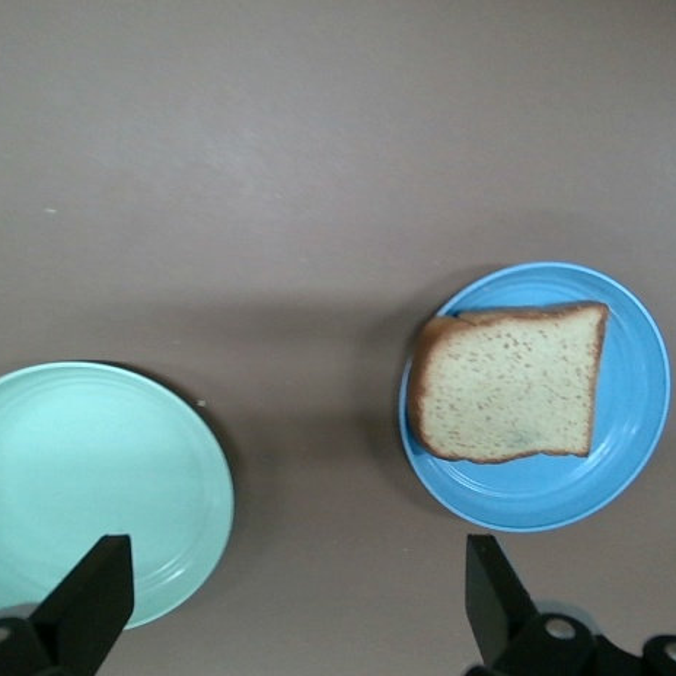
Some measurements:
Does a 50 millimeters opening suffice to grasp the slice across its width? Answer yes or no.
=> no
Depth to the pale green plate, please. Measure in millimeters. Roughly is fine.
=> 396
